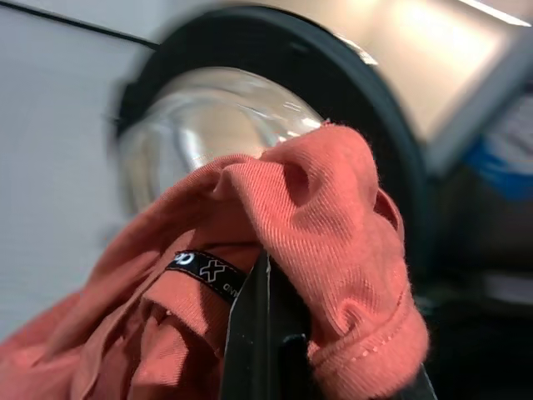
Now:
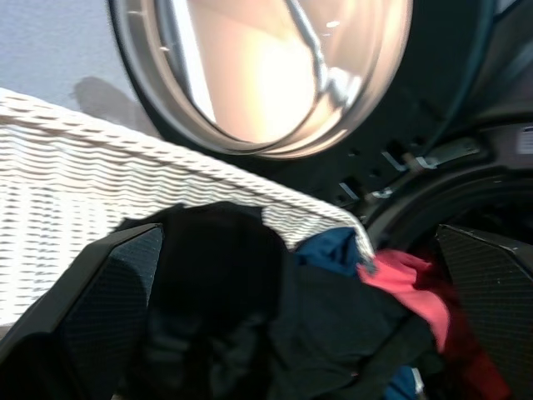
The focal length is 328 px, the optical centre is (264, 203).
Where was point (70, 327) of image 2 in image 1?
on the gripper
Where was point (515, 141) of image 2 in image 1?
[489, 288]
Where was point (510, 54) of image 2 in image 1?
[458, 209]
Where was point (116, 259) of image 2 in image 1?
on the gripper
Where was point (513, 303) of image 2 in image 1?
on the gripper
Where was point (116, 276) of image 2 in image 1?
on the gripper
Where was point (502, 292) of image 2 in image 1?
on the gripper
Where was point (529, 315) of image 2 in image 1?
on the gripper
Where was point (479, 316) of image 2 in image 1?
on the gripper
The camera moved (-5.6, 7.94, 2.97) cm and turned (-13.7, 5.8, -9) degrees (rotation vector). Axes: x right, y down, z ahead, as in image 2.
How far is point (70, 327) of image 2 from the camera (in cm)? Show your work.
Same point in image 1: it moves with the camera, so can't triangulate
Estimated depth ≈ 6.3 cm
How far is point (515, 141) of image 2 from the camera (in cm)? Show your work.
Same point in image 1: (489, 288)
Lens distortion: small
With the camera's turn undone = (489, 288) rotated by (13.7, -5.8, 9) degrees = (427, 234)
Parallax in y = 234 − 141 = 93 px
Pixels from centre = 234 − 203 = 31 px
Depth = (focal length × move down − pixels from centre × move ahead) ÷ parallax = (328 × 7.94 − 31 × 2.97) ÷ 93 = (2604.32 − 92.07) ÷ 93 = 2512.25 ÷ 93 = 27.0 cm
